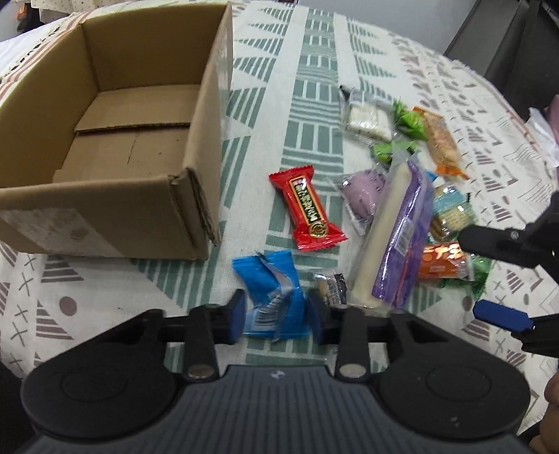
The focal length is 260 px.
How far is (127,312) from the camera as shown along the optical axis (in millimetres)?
143

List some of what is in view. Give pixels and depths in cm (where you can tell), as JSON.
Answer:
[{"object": "open cardboard box", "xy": [105, 210], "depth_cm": 8.0}, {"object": "purple bun", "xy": [363, 192], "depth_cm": 18.2}, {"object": "dark chair", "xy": [507, 45]}, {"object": "crumpled blue snack packet", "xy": [272, 297], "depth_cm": 14.0}, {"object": "red bar", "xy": [307, 210], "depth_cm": 17.3}]

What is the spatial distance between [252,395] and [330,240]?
0.129 metres

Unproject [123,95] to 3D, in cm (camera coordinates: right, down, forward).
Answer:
(-15.5, -13.8, 20.2)

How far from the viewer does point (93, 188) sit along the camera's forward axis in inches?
2.69

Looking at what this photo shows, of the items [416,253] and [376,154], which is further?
[376,154]

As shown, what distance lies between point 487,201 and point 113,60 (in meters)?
0.444

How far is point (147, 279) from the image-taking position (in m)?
0.153

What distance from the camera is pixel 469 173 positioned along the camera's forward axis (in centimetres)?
25.7

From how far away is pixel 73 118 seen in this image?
6.60 inches

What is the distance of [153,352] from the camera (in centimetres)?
6.6

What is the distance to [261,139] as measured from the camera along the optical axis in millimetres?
212

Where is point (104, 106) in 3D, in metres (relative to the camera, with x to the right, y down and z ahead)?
(-0.170, -0.125, 0.193)

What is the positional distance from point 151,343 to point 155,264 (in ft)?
0.323

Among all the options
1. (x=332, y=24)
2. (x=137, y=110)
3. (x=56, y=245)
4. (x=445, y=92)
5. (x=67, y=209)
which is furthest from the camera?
(x=332, y=24)

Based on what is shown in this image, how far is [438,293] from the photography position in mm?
180

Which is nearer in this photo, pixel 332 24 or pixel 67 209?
pixel 67 209

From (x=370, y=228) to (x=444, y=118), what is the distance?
269 mm
